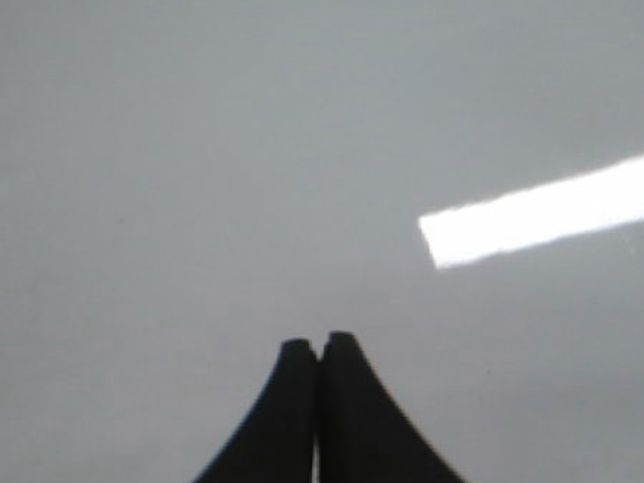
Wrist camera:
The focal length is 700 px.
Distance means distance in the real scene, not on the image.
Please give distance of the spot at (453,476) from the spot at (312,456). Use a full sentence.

Going straight from the spot at (453,476) to the spot at (312,456) covers 18 mm.

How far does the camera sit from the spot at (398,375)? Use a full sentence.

In this image, the depth of the spot at (398,375) is roughly 335 mm.

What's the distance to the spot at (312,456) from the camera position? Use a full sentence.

Seen from the camera, the spot at (312,456) lies at a depth of 86 mm.

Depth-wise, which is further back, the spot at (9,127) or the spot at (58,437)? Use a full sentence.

Given the spot at (9,127) and the spot at (58,437), the farther one from the lens is the spot at (9,127).

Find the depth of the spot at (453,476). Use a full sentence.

From the lens, the spot at (453,476) is about 76 mm away.

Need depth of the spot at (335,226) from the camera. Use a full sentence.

Looking through the camera, the spot at (335,226) is about 377 mm away.

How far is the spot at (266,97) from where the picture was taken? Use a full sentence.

The estimated depth of the spot at (266,97) from the camera is 428 mm.

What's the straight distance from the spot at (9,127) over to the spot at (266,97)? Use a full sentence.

From the spot at (9,127) to the spot at (266,97) it is 208 mm.

